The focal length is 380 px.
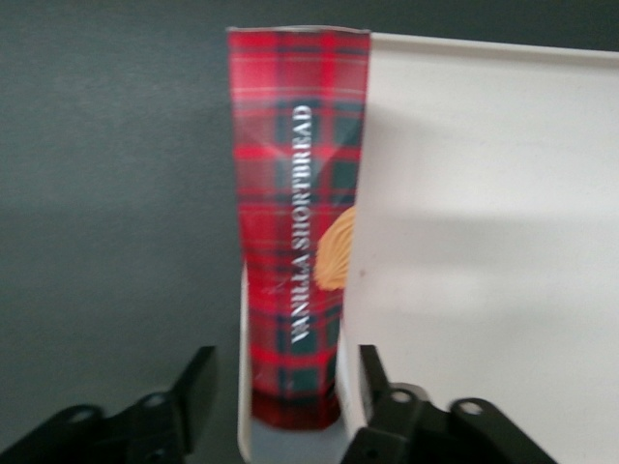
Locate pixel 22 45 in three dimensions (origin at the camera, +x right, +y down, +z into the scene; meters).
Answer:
(-0.149, -0.098, 0.193)

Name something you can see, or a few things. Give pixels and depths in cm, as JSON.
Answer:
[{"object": "tray", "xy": [485, 192], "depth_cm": 21.8}, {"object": "red cookie box", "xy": [294, 221], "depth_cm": 11.9}]

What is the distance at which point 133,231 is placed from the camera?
211mm

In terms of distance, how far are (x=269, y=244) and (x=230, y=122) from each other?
10.9 centimetres

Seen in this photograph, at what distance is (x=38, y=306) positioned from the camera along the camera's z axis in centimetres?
21.6

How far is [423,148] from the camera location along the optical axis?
21.2 cm

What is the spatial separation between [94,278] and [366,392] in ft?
0.56

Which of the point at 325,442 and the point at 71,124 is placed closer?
the point at 325,442

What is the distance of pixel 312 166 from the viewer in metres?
0.12

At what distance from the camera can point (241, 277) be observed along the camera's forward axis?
0.22 metres

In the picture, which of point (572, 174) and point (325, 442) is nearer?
point (325, 442)

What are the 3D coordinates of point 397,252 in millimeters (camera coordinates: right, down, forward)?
(50, 9, 221)

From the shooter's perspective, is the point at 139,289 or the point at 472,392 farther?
the point at 472,392

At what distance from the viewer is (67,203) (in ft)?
0.68

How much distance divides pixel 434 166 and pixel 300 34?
5.13 inches

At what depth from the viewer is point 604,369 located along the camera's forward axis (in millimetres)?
241

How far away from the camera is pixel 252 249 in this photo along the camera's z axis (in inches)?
4.88

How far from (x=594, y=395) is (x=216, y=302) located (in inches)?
9.88
